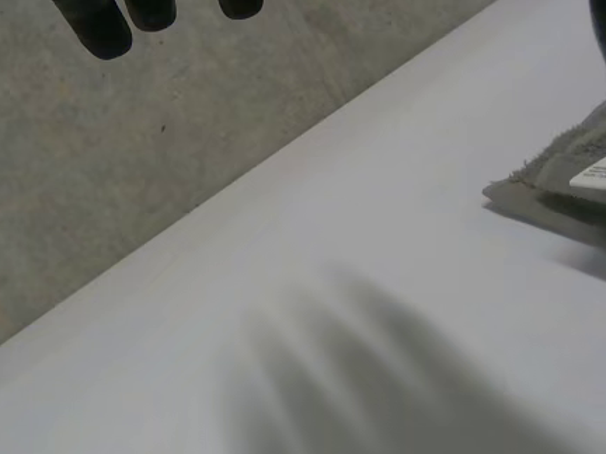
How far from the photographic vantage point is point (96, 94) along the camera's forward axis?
617 millimetres

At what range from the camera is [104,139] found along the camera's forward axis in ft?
2.068

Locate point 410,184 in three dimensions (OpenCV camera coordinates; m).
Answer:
(0.074, -0.030, 0.378)

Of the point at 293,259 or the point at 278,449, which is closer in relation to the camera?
the point at 278,449

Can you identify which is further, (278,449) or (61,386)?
(61,386)

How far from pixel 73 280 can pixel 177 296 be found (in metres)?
0.265

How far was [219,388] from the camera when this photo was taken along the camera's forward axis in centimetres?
29.2

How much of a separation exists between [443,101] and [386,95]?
148mm

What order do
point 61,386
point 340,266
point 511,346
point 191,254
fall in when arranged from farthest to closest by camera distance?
point 191,254, point 61,386, point 340,266, point 511,346

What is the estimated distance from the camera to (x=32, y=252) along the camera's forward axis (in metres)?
0.633

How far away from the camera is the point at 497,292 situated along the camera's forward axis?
23.3 cm

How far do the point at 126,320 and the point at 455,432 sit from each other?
340 millimetres

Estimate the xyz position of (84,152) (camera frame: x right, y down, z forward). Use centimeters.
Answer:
(-24.6, -8.5, 62.7)

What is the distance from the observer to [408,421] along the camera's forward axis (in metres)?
0.202

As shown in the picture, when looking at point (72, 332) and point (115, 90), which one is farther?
point (115, 90)

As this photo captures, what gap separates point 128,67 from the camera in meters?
0.622

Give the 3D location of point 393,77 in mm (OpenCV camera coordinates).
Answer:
(115, -191, 689)

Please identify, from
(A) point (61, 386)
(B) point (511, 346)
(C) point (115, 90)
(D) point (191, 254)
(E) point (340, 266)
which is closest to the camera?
(B) point (511, 346)

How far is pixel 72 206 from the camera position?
2.085ft

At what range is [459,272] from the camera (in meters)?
0.261

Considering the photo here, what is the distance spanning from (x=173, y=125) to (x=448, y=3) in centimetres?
40.5

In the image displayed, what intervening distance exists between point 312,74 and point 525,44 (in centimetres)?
27.2

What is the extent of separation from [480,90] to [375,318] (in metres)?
0.280
